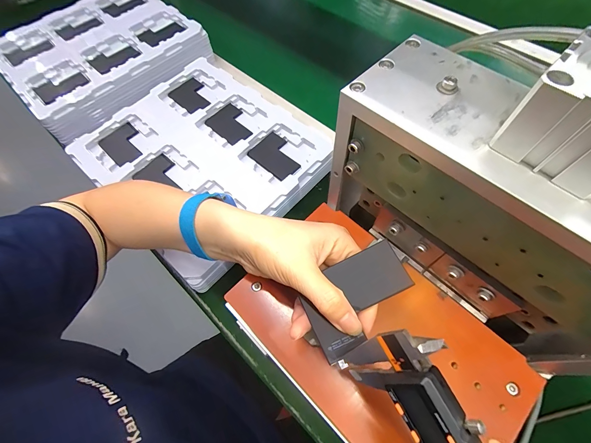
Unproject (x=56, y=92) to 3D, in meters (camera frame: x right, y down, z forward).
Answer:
(-0.397, -0.216, 0.479)

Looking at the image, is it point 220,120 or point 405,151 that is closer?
point 405,151

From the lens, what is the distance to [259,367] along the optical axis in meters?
0.333

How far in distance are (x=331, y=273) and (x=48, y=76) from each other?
0.617 m

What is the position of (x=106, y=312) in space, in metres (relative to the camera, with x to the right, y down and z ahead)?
(-0.475, 0.230, 0.725)

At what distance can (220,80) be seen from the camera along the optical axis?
0.496 metres

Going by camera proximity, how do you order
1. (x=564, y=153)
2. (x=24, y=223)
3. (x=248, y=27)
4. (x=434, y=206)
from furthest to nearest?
(x=248, y=27)
(x=24, y=223)
(x=434, y=206)
(x=564, y=153)

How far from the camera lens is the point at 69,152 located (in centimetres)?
44.3

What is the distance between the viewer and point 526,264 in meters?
0.170

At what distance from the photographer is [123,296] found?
28.79 inches

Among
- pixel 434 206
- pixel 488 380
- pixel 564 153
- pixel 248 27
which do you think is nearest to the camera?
pixel 564 153

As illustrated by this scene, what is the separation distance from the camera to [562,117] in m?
0.123

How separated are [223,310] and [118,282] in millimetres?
497

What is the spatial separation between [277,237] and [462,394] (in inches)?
7.27

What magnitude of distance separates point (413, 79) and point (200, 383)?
1.457 ft

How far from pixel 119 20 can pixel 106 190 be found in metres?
0.457

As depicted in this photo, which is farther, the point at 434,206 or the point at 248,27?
the point at 248,27

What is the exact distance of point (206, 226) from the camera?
9.32 inches

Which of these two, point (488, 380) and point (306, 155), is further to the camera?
point (306, 155)

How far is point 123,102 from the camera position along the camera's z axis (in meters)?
0.483

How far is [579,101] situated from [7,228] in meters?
0.379

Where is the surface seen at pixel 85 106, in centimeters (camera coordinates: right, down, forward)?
(-34.1, -18.7, 46.8)

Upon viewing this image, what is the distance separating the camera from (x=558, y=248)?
0.151 meters
